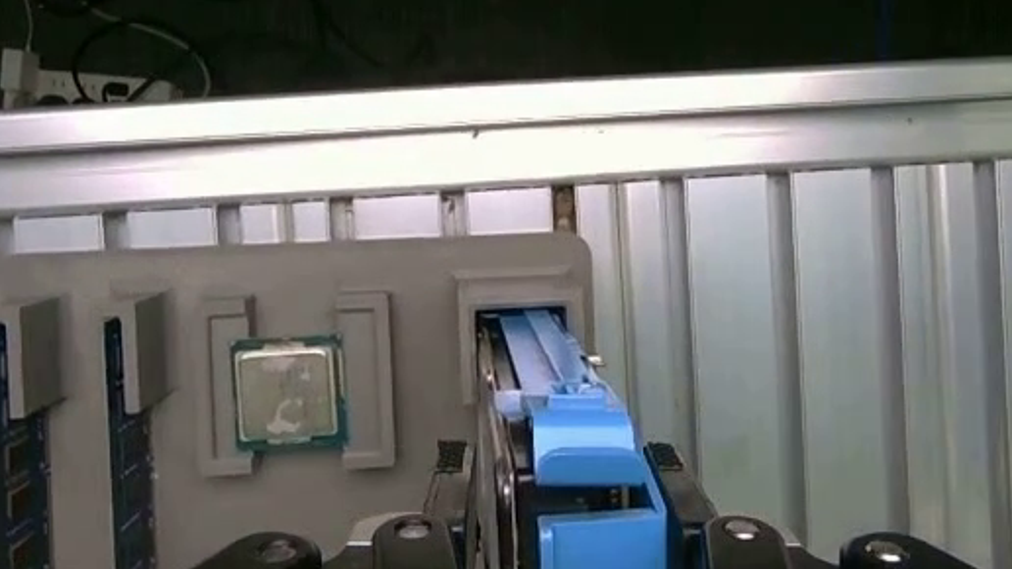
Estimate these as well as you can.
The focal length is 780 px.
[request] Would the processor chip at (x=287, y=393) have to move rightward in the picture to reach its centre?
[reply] yes
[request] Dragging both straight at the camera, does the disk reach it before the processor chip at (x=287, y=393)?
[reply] yes
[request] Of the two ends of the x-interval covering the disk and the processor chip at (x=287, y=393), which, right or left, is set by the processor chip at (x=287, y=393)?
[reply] left
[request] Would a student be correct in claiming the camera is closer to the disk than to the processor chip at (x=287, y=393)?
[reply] yes
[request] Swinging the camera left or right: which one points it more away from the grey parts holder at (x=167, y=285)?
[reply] right
